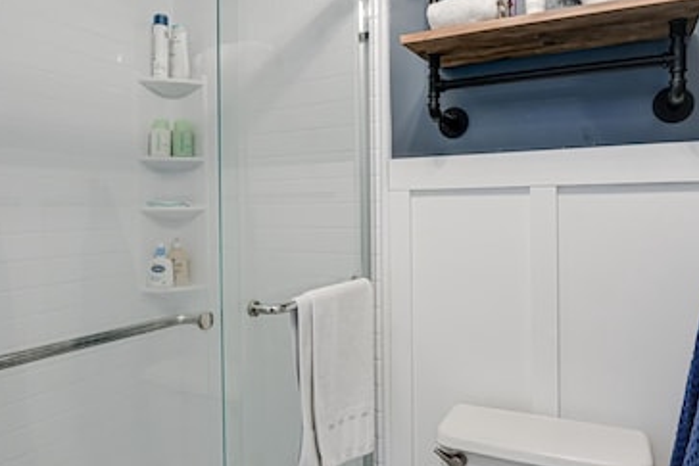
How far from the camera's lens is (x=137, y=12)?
52.0 inches

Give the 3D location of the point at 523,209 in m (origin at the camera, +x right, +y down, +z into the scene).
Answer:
(0.44, -0.06, 1.22)

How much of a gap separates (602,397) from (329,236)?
770 mm

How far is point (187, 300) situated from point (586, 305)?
1.03 metres

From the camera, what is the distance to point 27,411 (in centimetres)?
126

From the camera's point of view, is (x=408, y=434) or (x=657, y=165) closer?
(x=657, y=165)

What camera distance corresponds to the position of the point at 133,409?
4.81ft

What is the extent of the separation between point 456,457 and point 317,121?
886 mm

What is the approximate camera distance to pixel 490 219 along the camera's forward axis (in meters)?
1.26

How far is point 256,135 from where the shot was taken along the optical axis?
3.90 feet

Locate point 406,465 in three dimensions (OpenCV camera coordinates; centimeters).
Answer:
(16, 65, 141)

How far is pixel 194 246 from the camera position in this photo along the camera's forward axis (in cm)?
130

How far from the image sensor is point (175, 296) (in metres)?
1.40

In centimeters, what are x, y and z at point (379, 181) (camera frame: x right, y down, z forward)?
(9, -15, 142)

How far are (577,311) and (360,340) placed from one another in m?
0.54

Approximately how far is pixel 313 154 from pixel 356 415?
69 centimetres

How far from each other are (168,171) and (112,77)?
0.28 meters

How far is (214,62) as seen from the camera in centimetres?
118

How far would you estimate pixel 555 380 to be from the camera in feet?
3.92

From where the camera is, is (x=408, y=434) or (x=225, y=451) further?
(x=408, y=434)
